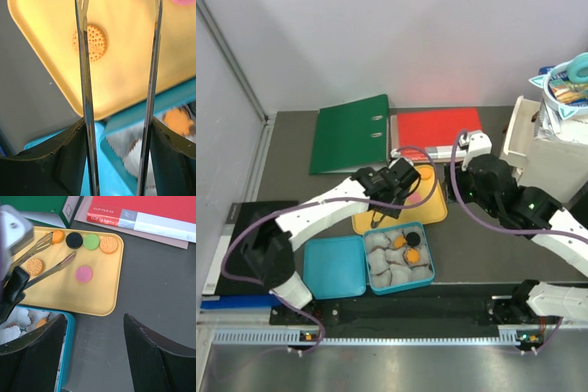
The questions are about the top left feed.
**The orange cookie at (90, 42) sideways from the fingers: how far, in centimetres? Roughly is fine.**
Maybe 4 centimetres to the left.

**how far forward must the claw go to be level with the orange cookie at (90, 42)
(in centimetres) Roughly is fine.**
The orange cookie at (90, 42) is 13 centimetres ahead.

